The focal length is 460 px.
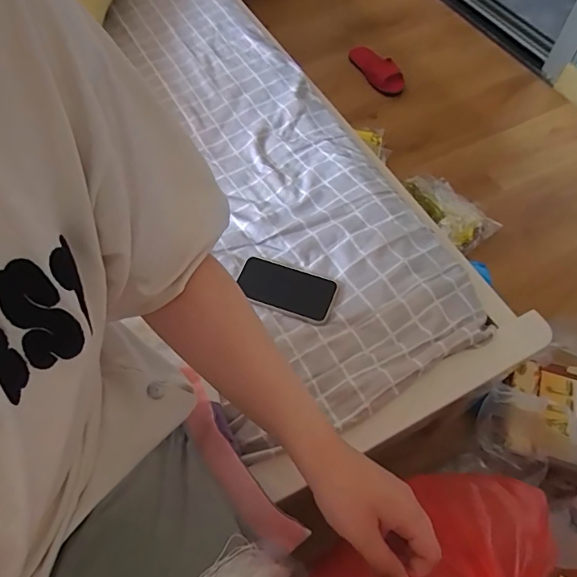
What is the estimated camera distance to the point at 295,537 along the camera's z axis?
1.745ft

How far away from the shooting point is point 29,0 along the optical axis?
0.201 metres

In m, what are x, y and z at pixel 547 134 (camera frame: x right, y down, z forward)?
(0.780, -0.463, 1.389)

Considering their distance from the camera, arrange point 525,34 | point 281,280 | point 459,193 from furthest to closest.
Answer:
point 525,34 → point 459,193 → point 281,280

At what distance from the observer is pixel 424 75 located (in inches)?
61.69

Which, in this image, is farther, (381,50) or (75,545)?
(381,50)

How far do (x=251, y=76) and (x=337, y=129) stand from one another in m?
0.226

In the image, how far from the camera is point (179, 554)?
1.317 ft

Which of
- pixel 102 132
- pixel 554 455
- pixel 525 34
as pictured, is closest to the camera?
pixel 102 132

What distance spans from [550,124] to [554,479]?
3.473ft

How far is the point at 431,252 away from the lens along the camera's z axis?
0.696 m

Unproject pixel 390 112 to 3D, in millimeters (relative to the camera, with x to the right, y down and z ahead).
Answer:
(324, -559, 1470)

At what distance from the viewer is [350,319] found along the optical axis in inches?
25.41

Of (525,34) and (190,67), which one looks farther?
(525,34)

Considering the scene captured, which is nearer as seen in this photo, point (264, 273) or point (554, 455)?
point (264, 273)

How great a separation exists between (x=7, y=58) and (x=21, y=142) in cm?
3.5

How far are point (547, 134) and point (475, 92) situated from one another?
0.902 ft

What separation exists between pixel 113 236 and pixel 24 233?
0.224 ft

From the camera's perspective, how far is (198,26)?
1.017 meters

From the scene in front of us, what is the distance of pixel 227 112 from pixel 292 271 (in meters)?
0.375

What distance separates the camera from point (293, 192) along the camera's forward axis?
0.766 m

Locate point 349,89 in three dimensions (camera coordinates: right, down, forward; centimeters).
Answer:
(21.1, -69.3, 160.8)

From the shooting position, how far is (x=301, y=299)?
66.6 centimetres
